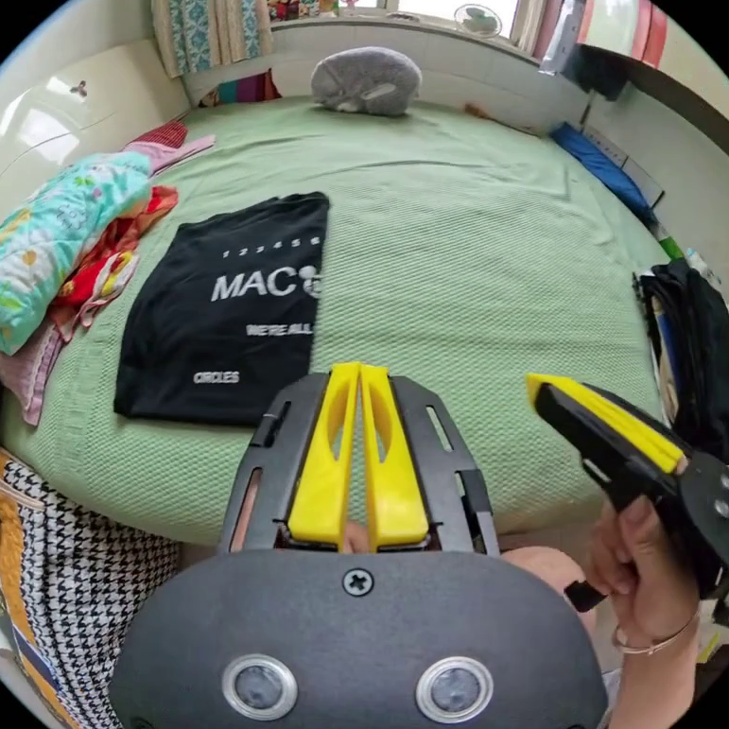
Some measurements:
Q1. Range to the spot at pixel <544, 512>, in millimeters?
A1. ~271 mm.

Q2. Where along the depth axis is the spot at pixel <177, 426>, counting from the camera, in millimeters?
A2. ~296 mm.

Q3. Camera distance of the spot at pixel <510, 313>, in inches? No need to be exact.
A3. ~15 in.

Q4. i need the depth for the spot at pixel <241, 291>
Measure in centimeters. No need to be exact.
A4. ~34 cm.

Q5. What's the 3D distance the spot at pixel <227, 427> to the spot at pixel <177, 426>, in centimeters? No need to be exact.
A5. ~8 cm.

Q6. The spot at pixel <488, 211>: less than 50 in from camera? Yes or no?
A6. Yes.

